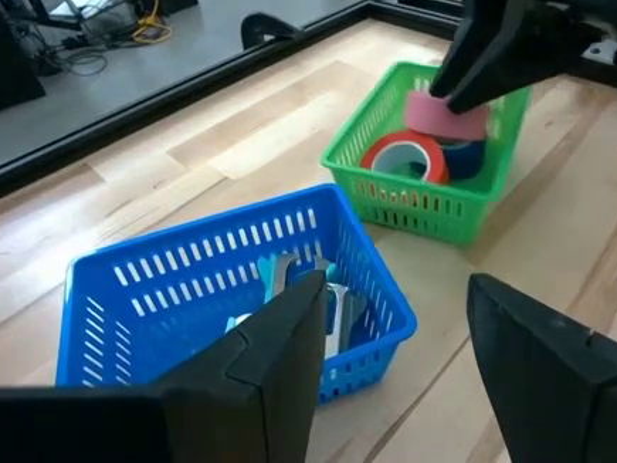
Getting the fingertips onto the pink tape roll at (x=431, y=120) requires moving 41 mm right, 7 mm up and 222 mm forward.
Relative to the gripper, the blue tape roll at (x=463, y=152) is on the right.
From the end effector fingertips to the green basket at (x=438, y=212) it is 191 mm.
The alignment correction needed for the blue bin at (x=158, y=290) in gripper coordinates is 127 mm left and 80 mm down.
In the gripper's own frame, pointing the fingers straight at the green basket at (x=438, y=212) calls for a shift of 42 mm right and 45 mm down.
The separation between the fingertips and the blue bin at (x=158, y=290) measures 205 mm.
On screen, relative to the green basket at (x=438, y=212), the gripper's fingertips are lower.
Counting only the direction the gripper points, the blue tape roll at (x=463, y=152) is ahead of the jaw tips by 230 mm.
